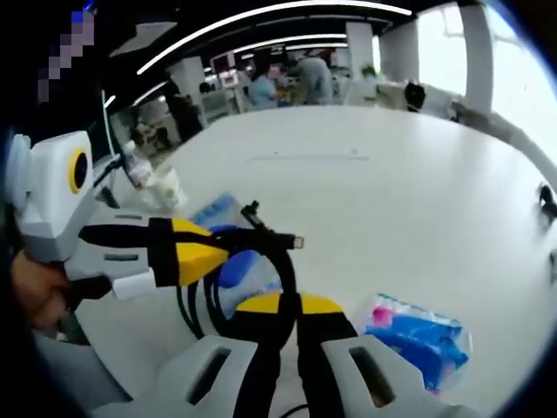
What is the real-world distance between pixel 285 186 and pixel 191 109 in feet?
11.106

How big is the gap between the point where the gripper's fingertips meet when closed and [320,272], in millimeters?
91

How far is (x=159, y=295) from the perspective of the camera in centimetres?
20.5

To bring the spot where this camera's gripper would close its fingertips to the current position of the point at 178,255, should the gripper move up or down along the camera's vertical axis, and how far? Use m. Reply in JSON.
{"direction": "up", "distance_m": 0.026}

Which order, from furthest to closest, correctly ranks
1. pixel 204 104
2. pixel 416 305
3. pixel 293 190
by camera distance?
pixel 204 104, pixel 293 190, pixel 416 305

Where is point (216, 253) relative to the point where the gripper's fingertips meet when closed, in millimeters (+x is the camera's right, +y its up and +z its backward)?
(-65, 24, -1)

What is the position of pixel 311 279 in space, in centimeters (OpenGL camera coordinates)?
(2.8, -8.1, -20.7)

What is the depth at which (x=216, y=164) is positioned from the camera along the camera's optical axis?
47.7 cm

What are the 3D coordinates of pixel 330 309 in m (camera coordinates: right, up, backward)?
(0.022, -0.050, -0.082)

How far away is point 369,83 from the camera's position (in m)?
2.390

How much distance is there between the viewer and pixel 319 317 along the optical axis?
0.076m

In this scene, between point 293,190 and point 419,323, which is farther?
point 293,190

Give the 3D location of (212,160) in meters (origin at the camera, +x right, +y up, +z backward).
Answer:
(-0.223, 0.152, -0.502)

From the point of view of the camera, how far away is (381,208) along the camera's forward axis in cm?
27.1

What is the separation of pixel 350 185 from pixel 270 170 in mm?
178

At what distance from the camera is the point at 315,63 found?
5.951ft

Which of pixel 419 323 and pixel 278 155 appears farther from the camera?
pixel 278 155

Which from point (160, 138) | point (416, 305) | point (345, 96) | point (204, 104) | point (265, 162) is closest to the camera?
point (416, 305)

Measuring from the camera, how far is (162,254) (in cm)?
10.0

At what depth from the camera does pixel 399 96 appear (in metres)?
2.598

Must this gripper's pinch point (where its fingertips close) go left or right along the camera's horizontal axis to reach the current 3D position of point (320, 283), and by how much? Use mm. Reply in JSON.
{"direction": "right", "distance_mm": 27}

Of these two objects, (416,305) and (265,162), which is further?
(265,162)

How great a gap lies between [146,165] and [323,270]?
0.413 metres

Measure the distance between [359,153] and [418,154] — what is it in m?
0.177

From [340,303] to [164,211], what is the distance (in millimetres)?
401

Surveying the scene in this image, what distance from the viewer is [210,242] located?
0.455 feet

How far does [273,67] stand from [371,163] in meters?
3.264
